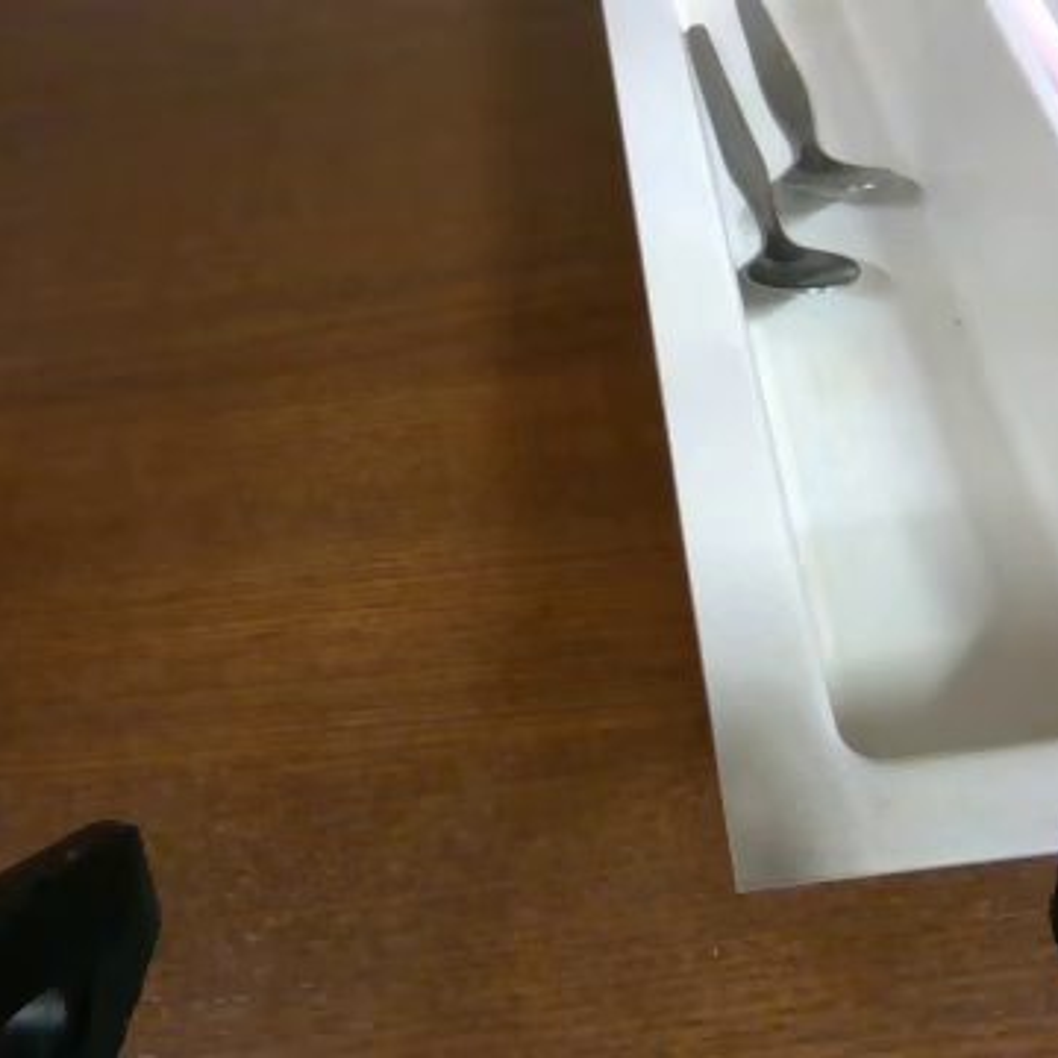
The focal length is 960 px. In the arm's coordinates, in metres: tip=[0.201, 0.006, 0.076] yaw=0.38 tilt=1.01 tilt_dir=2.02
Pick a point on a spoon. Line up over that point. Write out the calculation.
Spoon: at (800, 268)
Spot straight below the gripper: (662, 977)
Gap right in the image: about 0.040 m
Gap up in the image: about 0.168 m
Image right, in the arm's axes = (cos(yaw), sin(yaw)) = (cos(0.38), sin(0.38)) = (0.929, 0.371)
Image up, in the arm's axes = (-sin(yaw), cos(yaw)) = (-0.371, 0.929)
Move = gap right * image right + gap up * image up = 0.040 * (0.929, 0.371) + 0.168 * (-0.371, 0.929) = (-0.025, 0.171) m
New position = tip + move = (0.201, 0.006) + (-0.025, 0.171) = (0.176, 0.177) m
Length of the move = sqrt((-0.025)^2 + 0.171^2) = 0.173 m
Lined up before the move (within 0.02 m)? 0.173 >= 0.02, so no
